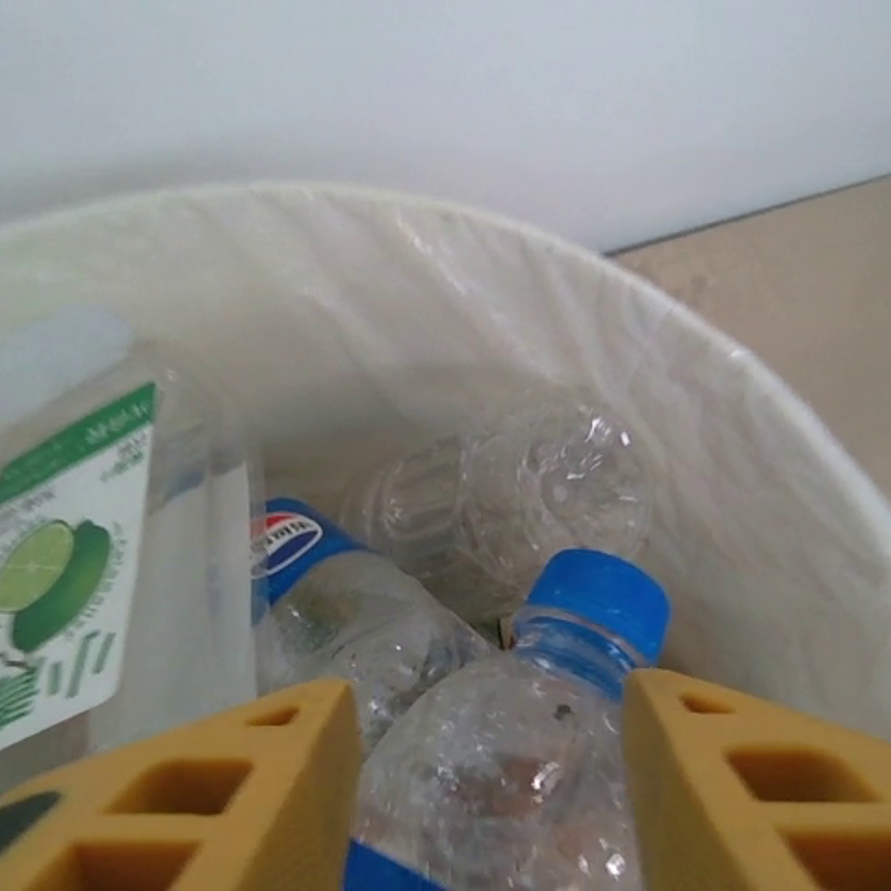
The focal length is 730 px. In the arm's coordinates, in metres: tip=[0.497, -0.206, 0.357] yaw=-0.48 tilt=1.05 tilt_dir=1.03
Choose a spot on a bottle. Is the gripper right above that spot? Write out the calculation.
Bottle: pixel (492, 787)
Going straight down, the gripper lands at: (466, 750)
Error right in the image ≈ 0.004 m
Error up in the image ≈ -0.006 m
Image right, in the arm's axes = (cos(yaw), sin(yaw)) = (cos(-0.48), sin(-0.48)) = (0.887, -0.462)
Image up, in the arm's axes = (-sin(yaw), cos(yaw)) = (0.462, 0.887)
Move = error right × image right + error up × image up = 0.004 × (0.887, -0.462) + (-0.006) × (0.462, 0.887) = (0.001, -0.007) m
Target = tip + move = (0.497, -0.206) + (0.001, -0.007) = (0.498, -0.213) m
Length of the move = √(0.001² + (-0.007)²) = 0.007 m
Lined up (within 0.02 m)? 0.007 < 0.02, so yes
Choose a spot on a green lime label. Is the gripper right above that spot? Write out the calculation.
Green lime label: pixel (30, 650)
Going straight down, the gripper lands at: (466, 750)
Error right in the image ≈ -0.086 m
Error up in the image ≈ 0.021 m
Image right, in the arm's axes = (cos(yaw), sin(yaw)) = (cos(-0.48), sin(-0.48)) = (0.887, -0.462)
Image up, in the arm's axes = (-sin(yaw), cos(yaw)) = (0.462, 0.887)
Move = error right × image right + error up × image up = -0.086 × (0.887, -0.462) + 0.021 × (0.462, 0.887) = (-0.067, 0.058) m
Target = tip + move = (0.497, -0.206) + (-0.067, 0.058) = (0.430, -0.148) m
Length of the move = √((-0.067)² + 0.058²) = 0.089 m
Lined up (within 0.02 m)? 0.089 ≥ 0.02, so no
